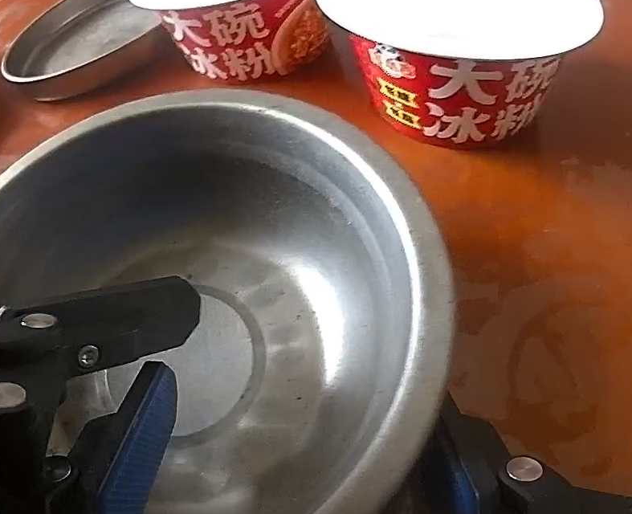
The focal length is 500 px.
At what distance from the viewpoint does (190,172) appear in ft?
0.502

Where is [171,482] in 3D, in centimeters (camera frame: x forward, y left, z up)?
(12.1, 3.9, -6.2)

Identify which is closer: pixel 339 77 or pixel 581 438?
pixel 581 438

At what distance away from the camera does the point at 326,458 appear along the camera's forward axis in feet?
0.376

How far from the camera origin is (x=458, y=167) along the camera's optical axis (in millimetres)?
178

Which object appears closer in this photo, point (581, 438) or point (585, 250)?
point (581, 438)

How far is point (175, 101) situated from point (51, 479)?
0.114m

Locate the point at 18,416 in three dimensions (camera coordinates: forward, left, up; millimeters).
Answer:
(59, 43, -23)

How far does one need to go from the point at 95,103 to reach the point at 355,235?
0.180 meters

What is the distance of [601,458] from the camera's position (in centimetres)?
11.2

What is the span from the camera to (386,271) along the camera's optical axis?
0.119m

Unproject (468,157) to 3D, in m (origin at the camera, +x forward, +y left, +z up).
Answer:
(0.180, -0.058, 0.038)

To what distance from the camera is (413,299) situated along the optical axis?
0.101 metres

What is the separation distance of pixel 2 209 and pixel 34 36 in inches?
8.93

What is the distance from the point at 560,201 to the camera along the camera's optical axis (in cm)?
16.3

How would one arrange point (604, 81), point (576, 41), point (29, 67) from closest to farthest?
1. point (576, 41)
2. point (604, 81)
3. point (29, 67)

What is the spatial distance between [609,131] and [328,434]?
16.7cm

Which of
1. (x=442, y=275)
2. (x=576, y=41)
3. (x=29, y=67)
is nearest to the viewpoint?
(x=442, y=275)

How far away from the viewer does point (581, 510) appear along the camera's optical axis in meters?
0.069

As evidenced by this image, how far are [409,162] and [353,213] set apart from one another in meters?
0.061

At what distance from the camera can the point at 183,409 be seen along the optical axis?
0.134 m

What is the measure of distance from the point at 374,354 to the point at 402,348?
23mm

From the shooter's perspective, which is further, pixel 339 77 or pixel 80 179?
pixel 339 77
